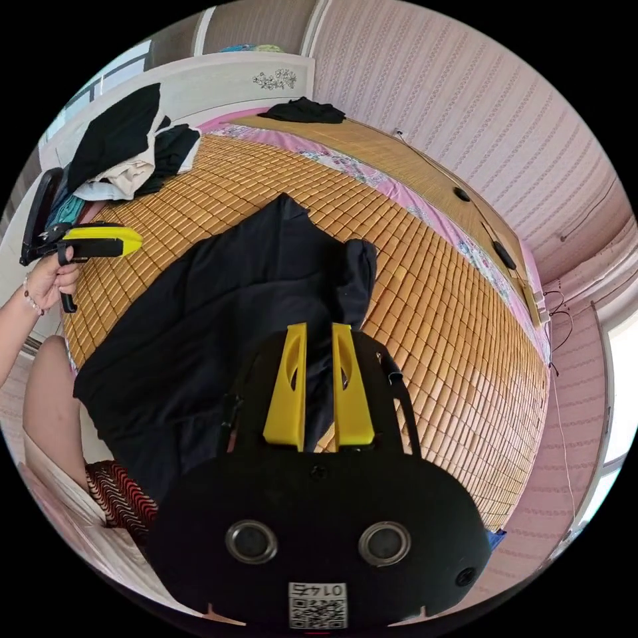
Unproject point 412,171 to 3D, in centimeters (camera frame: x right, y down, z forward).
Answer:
(39.5, -66.7, 57.8)

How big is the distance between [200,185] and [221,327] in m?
0.40

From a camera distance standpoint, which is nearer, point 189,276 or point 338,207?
point 189,276

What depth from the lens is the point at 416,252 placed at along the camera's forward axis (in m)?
0.37

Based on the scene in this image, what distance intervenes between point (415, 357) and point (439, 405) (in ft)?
0.31

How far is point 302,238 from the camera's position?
31.2 centimetres

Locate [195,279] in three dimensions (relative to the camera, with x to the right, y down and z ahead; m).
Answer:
(-0.184, -0.069, 0.233)

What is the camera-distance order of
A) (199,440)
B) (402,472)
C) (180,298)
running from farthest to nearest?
(180,298) → (199,440) → (402,472)

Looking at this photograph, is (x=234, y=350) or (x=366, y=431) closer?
(x=366, y=431)

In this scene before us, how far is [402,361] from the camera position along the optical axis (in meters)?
0.27

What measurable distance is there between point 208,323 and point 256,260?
121 mm

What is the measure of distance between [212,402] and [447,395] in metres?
0.36

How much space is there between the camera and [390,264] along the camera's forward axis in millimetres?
333

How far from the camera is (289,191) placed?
1.176 ft

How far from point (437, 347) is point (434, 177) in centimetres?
87.6

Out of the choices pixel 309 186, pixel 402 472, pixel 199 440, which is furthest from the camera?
pixel 309 186

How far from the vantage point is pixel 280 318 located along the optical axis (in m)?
0.24

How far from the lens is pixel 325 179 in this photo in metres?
0.41

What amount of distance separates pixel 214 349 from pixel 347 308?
188 mm

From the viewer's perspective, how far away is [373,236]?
0.35 m

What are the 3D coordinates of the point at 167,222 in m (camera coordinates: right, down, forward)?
(-0.322, -0.217, 0.276)

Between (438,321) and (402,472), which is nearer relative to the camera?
(402,472)

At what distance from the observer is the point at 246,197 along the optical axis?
1.090 ft
